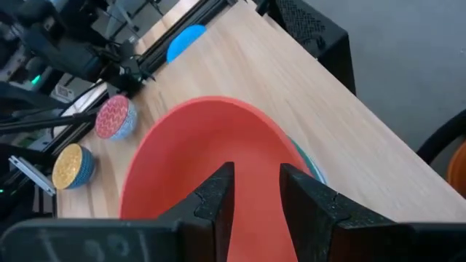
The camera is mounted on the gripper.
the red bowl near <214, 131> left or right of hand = left
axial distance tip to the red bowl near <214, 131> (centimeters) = 8.5
